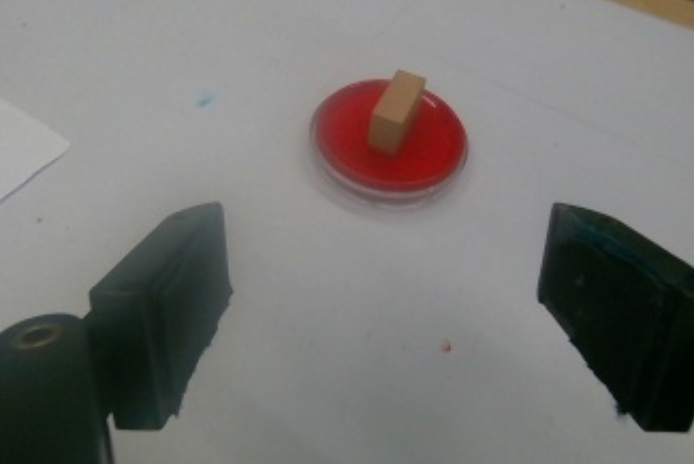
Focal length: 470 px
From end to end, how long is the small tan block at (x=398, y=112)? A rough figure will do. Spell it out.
Four centimetres.

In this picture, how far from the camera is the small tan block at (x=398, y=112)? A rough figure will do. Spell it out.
Twenty-one centimetres.

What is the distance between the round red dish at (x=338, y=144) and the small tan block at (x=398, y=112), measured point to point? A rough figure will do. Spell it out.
Three centimetres.

